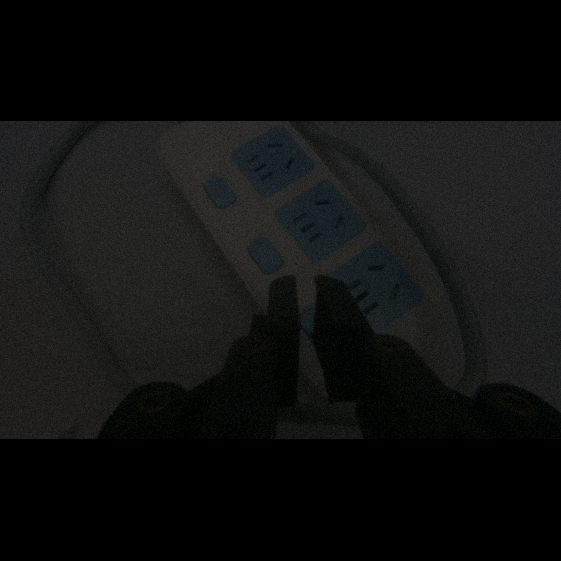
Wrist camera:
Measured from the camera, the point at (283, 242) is 13.9 cm away.
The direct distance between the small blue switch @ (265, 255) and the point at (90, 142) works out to 15.2 cm.
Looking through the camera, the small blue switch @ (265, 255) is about 13.8 cm away.
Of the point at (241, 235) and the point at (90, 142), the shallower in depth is the point at (241, 235).
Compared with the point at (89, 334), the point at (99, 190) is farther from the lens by 2.7 cm.
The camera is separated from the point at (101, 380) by 15.1 cm.
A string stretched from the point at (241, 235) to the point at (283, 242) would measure 2.1 cm.
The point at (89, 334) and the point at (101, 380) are 2.5 cm apart.
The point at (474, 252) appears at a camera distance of 17.0 cm.
